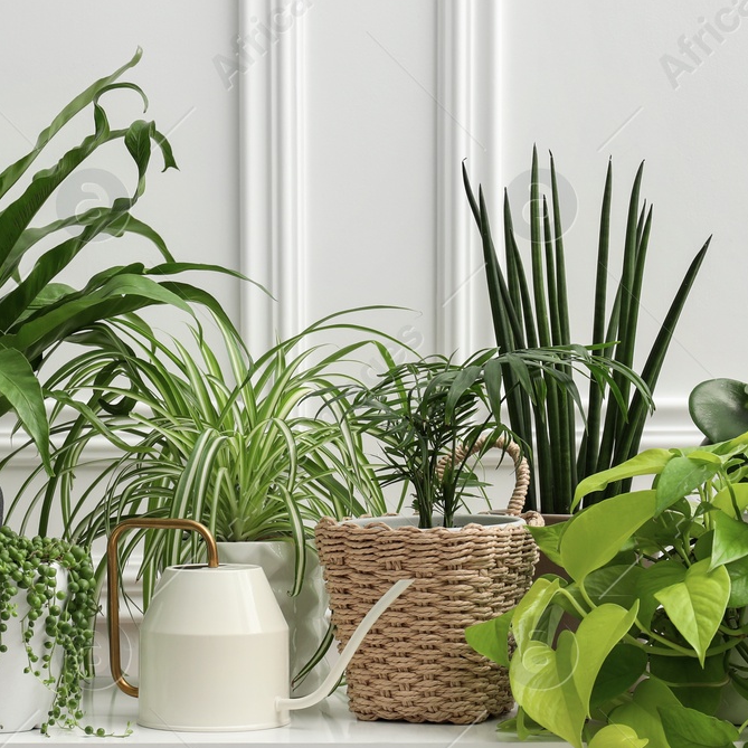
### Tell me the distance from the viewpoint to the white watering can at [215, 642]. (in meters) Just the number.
1.122

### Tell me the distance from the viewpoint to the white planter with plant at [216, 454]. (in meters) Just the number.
1.226

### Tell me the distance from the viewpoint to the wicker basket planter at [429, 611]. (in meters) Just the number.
1.134

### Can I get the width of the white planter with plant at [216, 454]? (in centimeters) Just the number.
29.3

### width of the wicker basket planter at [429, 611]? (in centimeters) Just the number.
14.3

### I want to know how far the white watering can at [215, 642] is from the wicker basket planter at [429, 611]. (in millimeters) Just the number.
168

